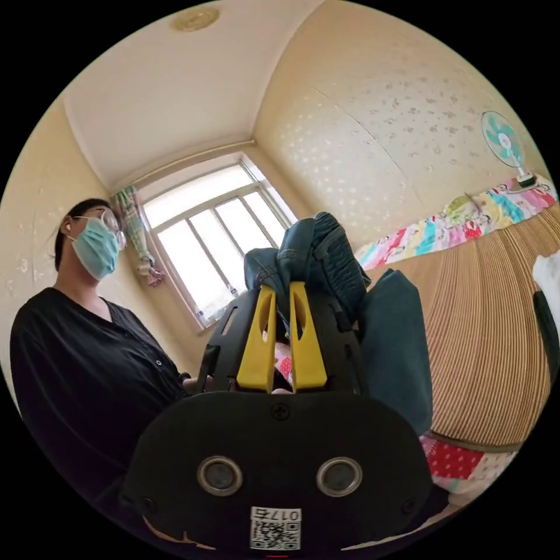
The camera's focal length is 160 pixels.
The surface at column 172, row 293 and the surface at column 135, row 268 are 0.55 m apart.
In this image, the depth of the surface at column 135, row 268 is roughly 1.40 m.
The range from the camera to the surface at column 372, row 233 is 1.74 m.
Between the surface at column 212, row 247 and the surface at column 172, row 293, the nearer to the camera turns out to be the surface at column 172, row 293.
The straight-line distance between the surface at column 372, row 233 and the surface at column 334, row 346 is 2.11 m.
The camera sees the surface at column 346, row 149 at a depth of 1.32 m.
